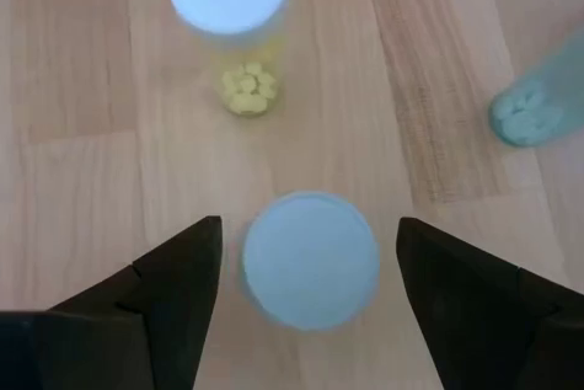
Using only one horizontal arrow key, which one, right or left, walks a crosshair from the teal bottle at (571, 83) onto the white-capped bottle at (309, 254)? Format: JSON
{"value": "left"}

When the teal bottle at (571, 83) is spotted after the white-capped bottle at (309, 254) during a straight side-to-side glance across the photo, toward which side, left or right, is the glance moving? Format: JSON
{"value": "right"}

